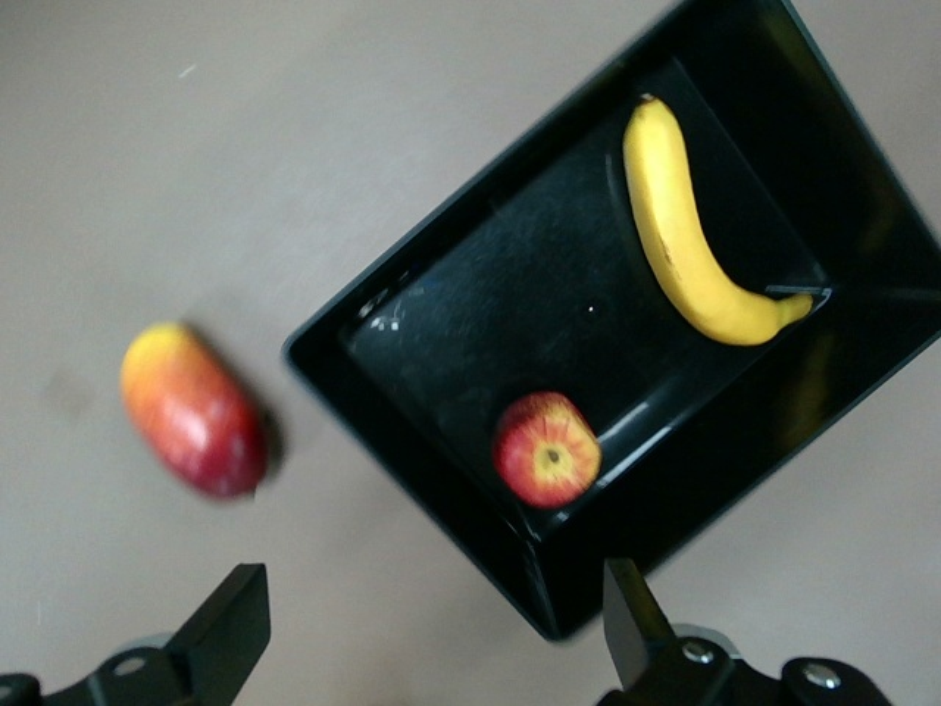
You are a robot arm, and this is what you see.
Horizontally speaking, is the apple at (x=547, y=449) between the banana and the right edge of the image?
No
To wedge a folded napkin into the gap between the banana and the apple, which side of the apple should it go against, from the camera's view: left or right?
Right
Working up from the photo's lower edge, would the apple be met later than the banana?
No
